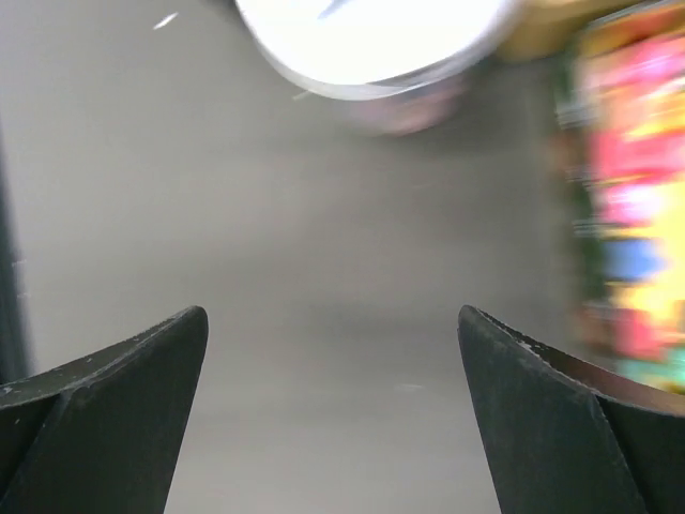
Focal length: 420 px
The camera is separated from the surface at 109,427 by 0.086 meters.
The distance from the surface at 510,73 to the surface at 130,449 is 0.221 meters.
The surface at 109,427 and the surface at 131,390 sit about 0.010 meters from each other.
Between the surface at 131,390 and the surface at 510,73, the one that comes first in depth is the surface at 131,390.
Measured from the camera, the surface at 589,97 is 0.188 meters away.
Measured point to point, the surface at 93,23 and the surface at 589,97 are 0.268 meters apart.
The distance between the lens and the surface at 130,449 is 0.095 meters.
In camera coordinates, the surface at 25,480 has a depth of 0.064 meters.
